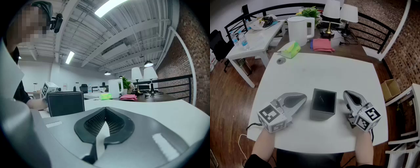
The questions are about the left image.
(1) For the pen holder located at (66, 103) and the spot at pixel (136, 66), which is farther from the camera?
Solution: The spot at pixel (136, 66)
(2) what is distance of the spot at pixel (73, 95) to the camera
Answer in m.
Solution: 0.183 m
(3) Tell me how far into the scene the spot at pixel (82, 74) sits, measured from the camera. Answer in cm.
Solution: 365.5 cm
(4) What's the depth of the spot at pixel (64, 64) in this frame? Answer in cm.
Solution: 275.5 cm
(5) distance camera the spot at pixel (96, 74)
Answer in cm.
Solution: 457.2 cm
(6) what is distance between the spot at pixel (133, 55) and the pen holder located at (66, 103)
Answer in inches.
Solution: 149.8 in
